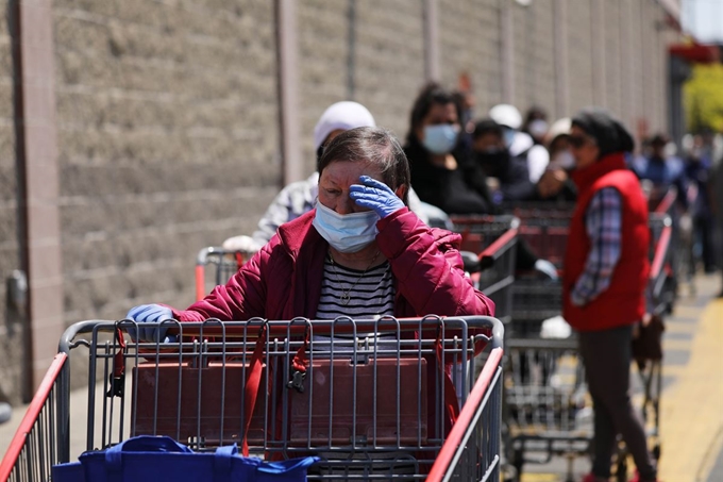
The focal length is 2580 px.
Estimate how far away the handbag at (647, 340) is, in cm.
1271.9
